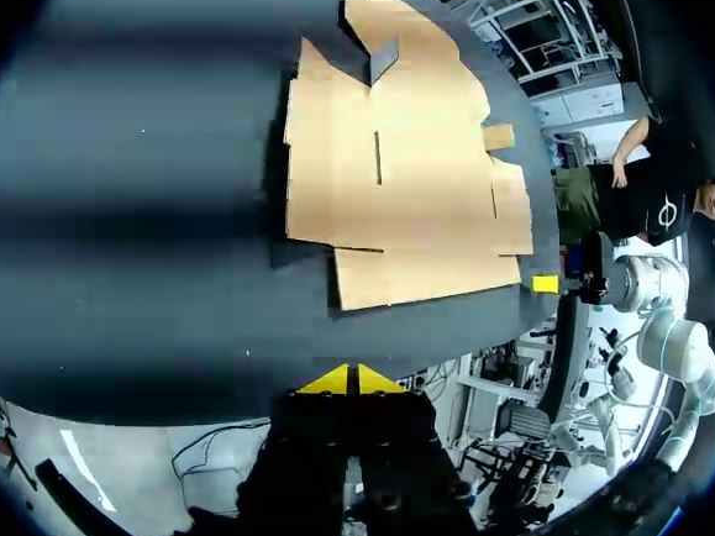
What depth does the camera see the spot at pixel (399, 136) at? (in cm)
The depth is 19.3 centimeters.
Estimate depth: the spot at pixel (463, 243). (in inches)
Close to 9.4 inches.
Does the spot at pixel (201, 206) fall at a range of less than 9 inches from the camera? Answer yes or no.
Yes
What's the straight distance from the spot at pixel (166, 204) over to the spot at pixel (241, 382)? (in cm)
Approximately 10.1 centimeters.
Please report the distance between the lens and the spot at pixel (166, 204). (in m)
That's 0.101 meters.
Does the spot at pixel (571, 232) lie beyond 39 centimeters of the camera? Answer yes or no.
Yes
